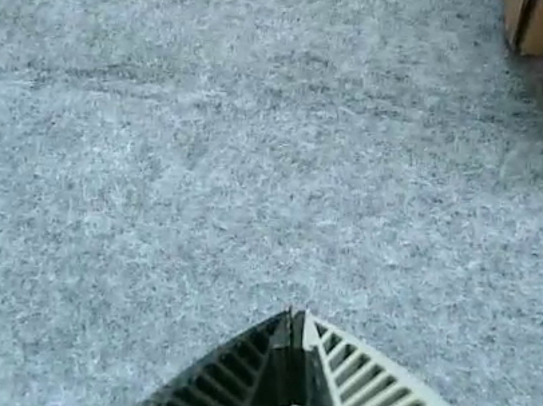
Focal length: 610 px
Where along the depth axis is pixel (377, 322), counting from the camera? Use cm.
Approx. 15.5 cm
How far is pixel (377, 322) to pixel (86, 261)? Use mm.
Approx. 82 mm
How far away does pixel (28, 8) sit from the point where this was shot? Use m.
Approx. 0.212 m
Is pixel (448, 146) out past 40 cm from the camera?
No
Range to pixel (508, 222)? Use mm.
Approx. 161 mm
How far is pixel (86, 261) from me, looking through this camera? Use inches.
Approx. 6.8 in
